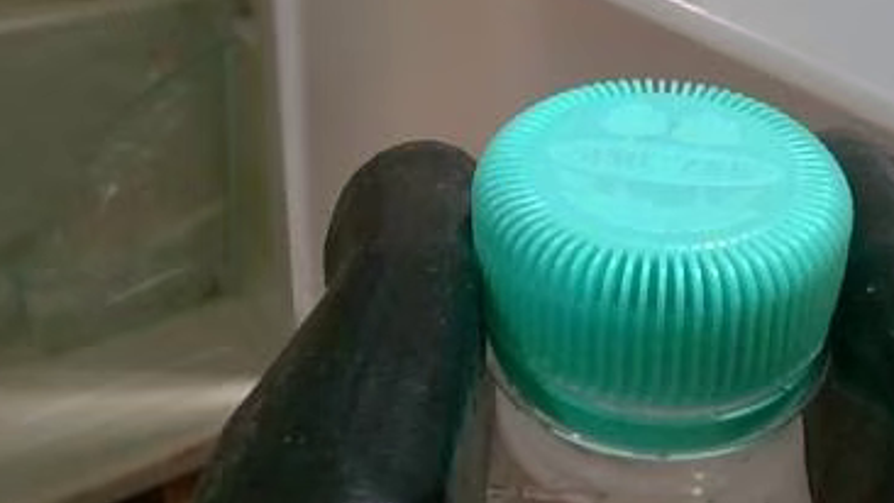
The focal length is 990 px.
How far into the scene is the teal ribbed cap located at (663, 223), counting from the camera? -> Around 7.1 centimeters
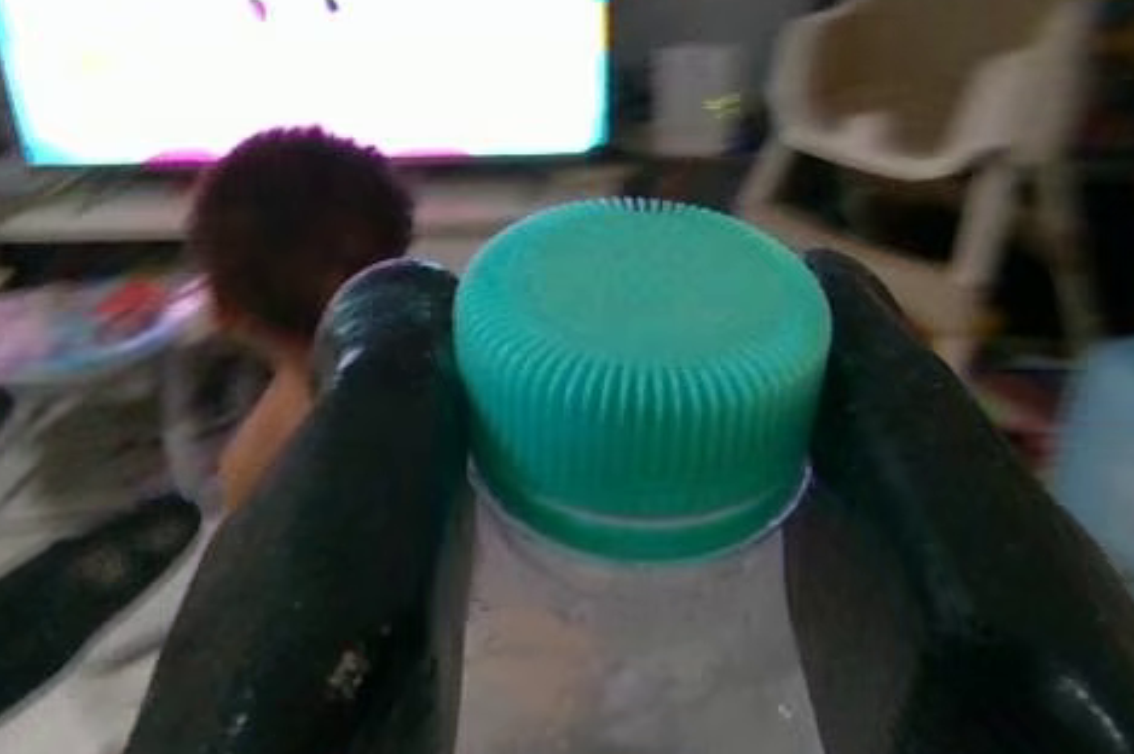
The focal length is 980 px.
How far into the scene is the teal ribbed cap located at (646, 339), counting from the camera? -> Around 7.2 centimeters
